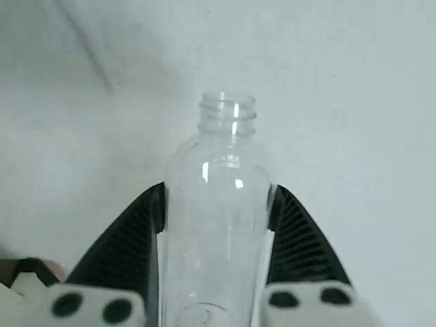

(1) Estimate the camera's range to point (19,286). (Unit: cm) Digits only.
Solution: 20.4
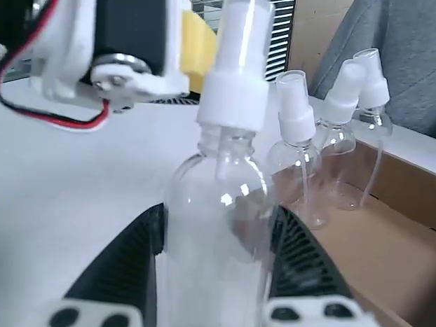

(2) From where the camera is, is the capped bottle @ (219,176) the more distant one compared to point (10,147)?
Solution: No.
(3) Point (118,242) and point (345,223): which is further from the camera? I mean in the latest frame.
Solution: point (345,223)
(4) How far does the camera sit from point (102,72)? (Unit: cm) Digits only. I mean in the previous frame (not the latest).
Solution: 17.5
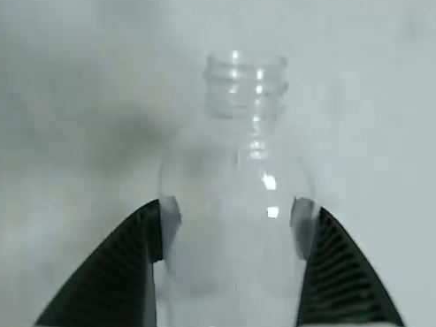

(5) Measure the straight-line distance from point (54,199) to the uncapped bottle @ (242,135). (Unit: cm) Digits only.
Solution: 6.9
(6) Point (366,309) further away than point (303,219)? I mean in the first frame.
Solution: No.
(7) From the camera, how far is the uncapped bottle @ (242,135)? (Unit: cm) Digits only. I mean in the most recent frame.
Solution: 14.3
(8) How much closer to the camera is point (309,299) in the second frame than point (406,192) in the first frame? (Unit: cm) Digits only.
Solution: 14.5
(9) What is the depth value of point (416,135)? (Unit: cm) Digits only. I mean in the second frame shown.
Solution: 44.7
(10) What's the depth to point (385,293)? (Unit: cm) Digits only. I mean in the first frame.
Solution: 25.3
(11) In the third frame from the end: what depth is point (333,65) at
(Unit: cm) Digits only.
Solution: 19.0
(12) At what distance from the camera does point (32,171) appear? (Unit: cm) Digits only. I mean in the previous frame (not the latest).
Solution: 36.3
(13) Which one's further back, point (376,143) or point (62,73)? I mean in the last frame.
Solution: point (376,143)
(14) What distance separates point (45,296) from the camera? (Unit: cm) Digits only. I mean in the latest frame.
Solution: 15.3
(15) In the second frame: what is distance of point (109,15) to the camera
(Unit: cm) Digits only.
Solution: 10.6
